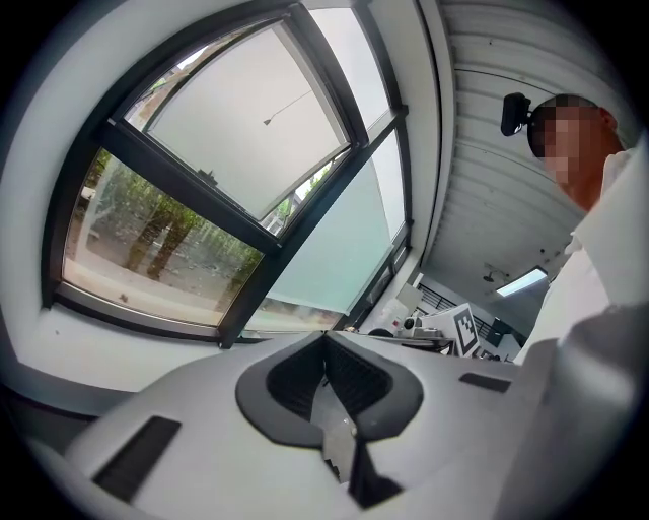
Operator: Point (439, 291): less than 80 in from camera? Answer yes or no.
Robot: No
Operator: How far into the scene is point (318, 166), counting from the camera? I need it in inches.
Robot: 34.1 in
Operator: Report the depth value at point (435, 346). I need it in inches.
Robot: 5.6 in
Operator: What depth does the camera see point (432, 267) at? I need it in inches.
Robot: 146.3 in
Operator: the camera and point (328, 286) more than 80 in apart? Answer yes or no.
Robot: No
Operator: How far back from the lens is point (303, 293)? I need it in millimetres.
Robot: 1256 mm
